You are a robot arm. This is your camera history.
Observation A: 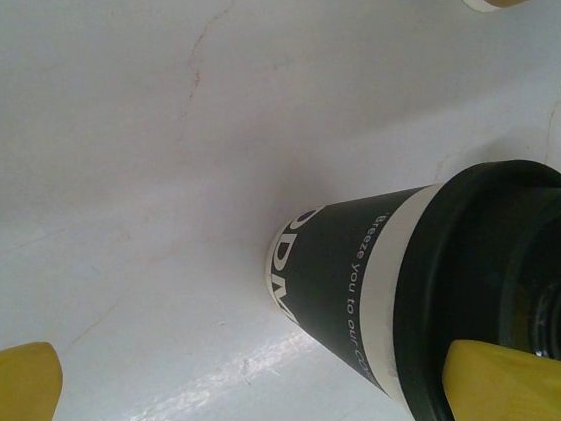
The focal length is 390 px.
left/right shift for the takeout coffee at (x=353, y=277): 3.2cm right
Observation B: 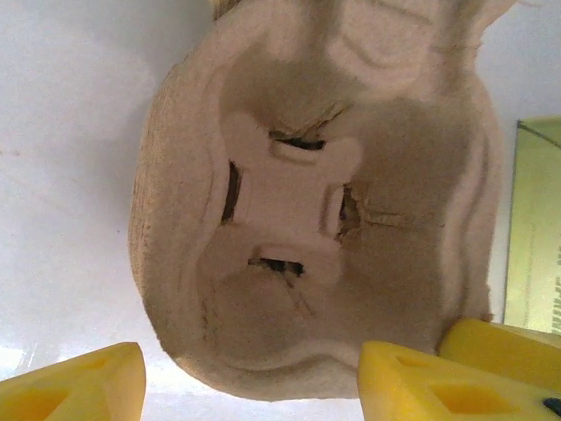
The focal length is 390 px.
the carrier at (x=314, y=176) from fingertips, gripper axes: 2.4cm right, 2.1cm up, 7.2cm forward
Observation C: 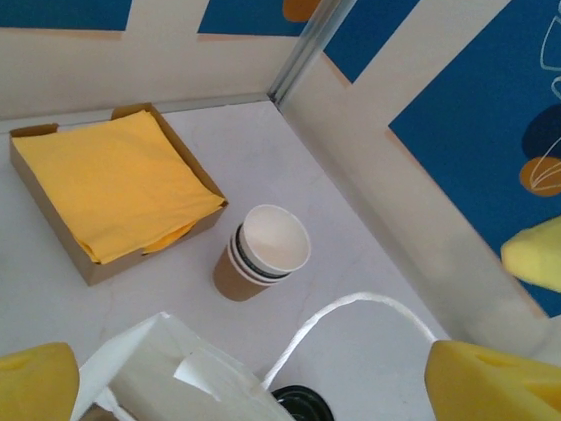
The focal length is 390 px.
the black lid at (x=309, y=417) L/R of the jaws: right
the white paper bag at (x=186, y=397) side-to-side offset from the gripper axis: 4.3cm left
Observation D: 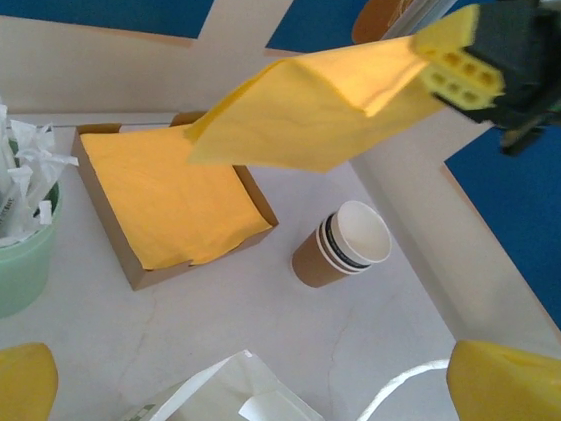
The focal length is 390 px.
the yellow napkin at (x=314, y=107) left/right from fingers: 4.4cm right
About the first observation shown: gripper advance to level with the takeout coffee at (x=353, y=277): 3.3cm
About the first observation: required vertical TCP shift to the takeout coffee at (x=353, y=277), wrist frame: 0.2cm up
